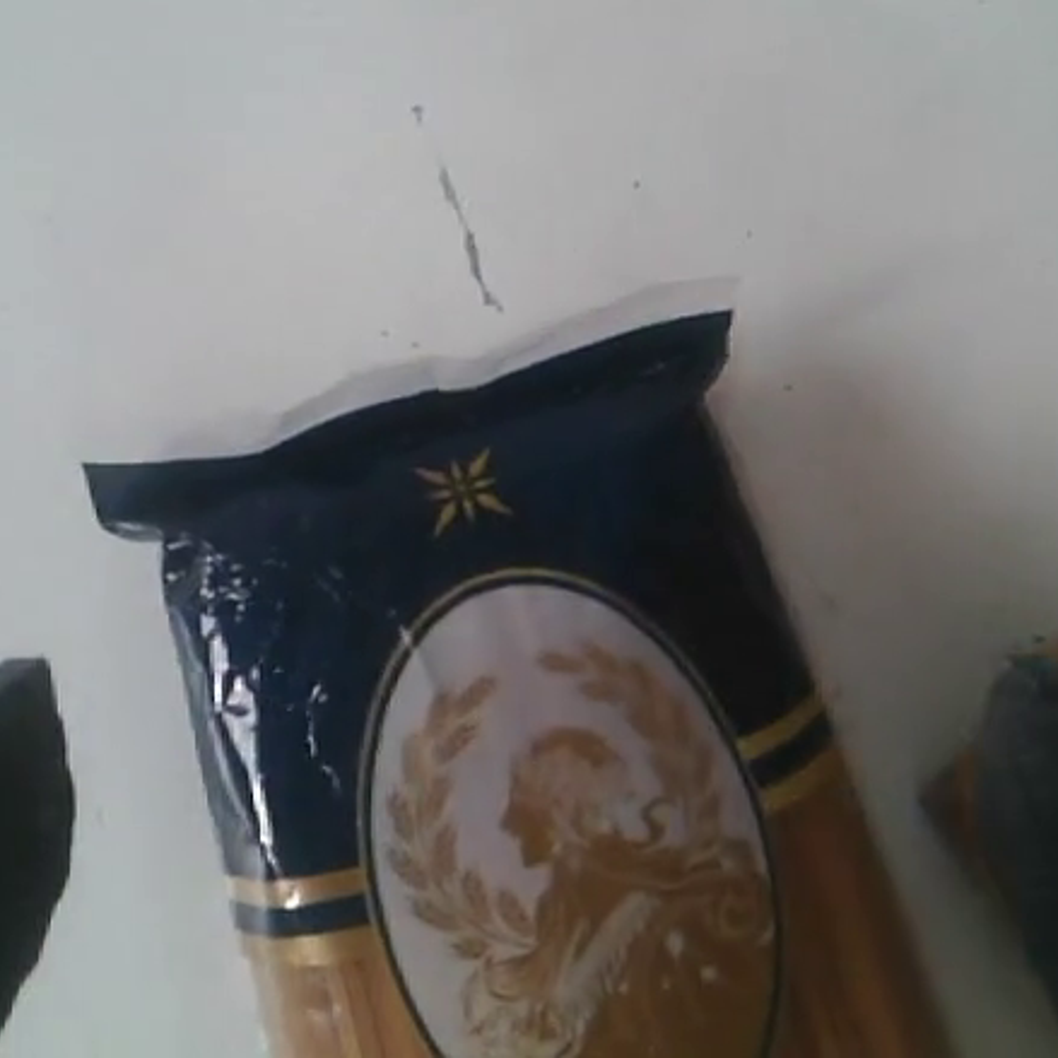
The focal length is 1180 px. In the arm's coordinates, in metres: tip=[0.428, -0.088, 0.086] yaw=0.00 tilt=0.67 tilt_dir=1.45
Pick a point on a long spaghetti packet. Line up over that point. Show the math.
Long spaghetti packet: at (533, 806)
Going straight down, the gripper lands at: (494, 757)
Offset right in the image ≈ 0.005 m
Offset up in the image ≈ -0.006 m
Image right, in the arm's axes = (cos(yaw), sin(yaw)) = (cos(0.00), sin(0.00)) = (1.000, 0.000)
Image up, in the arm's axes = (-sin(yaw), cos(yaw)) = (0.000, 1.000)
Move = offset right × image right + offset up × image up = 0.005 × (1.000, 0.000) + (-0.006) × (0.000, 1.000) = (0.005, -0.006) m
Target = tip + move = (0.428, -0.088) + (0.005, -0.006) = (0.433, -0.094) m
Length of the move = √(0.005² + (-0.006)²) = 0.008 m
Lined up before the move (within 0.02 m)? 0.008 < 0.02, so yes
